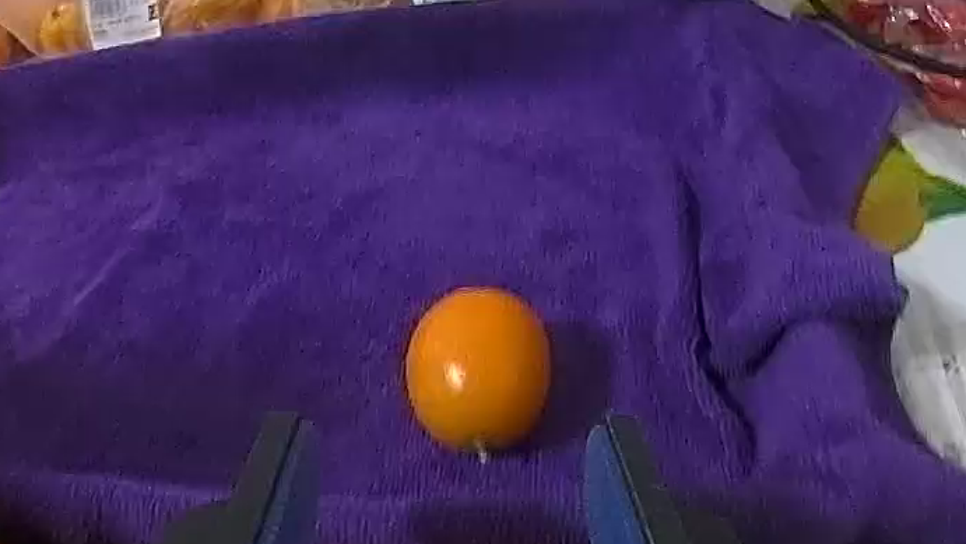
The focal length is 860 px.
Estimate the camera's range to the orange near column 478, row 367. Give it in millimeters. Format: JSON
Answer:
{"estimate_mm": 176}
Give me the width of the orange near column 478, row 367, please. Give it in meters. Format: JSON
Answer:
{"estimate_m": 0.03}
